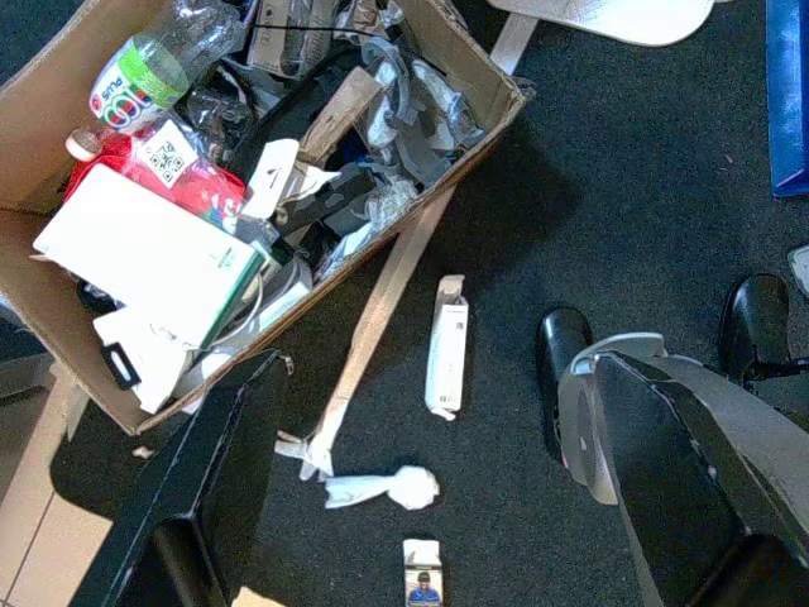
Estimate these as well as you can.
Check whether the small white packet at [448, 348] measures more than 3 centimetres from side to side. True or false?
=> True
What is the maximum extent of the small white packet at [448, 348], in centimeters? No need to be exact. Number only.
=> 17
Say the depth of the crumpled paper at [379, 487]. In centimeters, please. No need to be exact. Number only.
=> 63
Depth of the small card at [422, 589] from the viewer, in centimeters? No need to be exact. Number only.
=> 63
What's the distance from my viewpoint to the small white packet at [448, 348], in centimeters? No need to be exact. Number only.
=> 61
